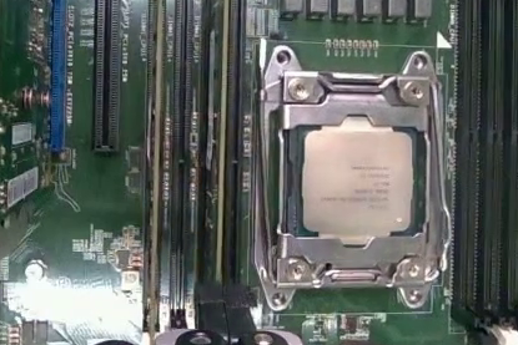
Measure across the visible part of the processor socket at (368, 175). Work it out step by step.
True size: about 7.5 cm
Opposite edges: (257, 175), (443, 175)
Apparent size = 443 - 257 = 186 px
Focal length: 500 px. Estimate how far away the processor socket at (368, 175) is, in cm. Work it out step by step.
Depth = focal length * true size / apparent size = 500 * 7.5 / 186 = 20.2 cm
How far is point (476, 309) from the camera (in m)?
0.20
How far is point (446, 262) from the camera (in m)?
0.20
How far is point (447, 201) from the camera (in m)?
0.20
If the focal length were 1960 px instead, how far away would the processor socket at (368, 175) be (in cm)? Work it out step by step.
Depth = focal length * true size / apparent size = 1960 * 7.5 / 186 = 79.0 cm
